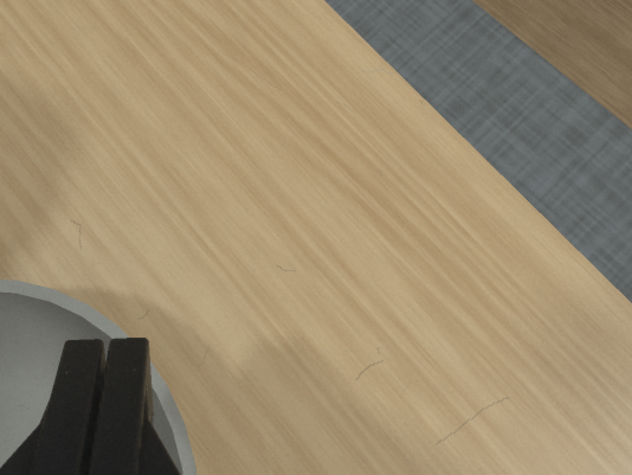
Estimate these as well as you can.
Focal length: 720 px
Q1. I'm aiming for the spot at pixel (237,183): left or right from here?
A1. Right.

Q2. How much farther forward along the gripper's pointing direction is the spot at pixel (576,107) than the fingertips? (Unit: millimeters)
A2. 93 mm.

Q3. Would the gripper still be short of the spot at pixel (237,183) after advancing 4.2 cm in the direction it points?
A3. Yes.

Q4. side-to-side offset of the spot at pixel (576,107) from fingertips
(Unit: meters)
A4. Right: 0.128 m.

